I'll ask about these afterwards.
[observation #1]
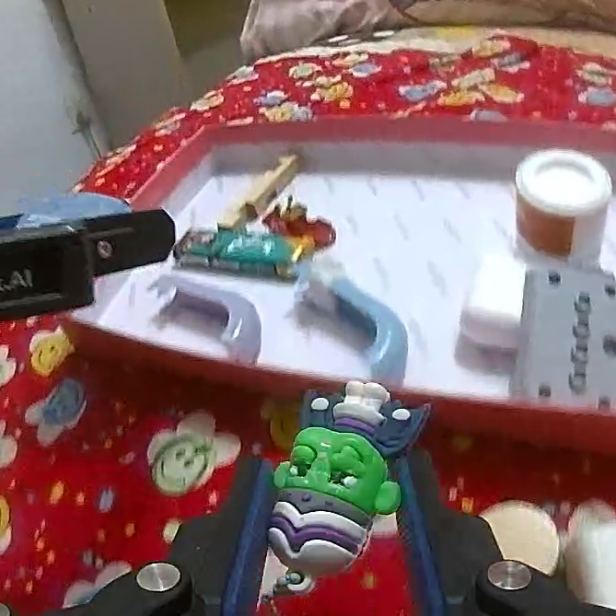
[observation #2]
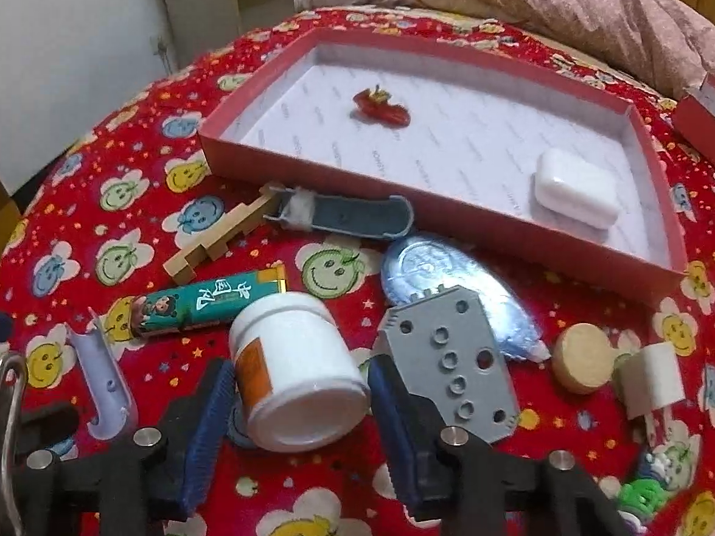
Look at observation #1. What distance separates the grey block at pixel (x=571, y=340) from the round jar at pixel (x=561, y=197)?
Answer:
Around 5.8 cm.
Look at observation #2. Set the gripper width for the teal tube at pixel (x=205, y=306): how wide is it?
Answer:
Approximately 2.2 cm.
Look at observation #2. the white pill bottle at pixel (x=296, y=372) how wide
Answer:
Close to 3.8 cm.
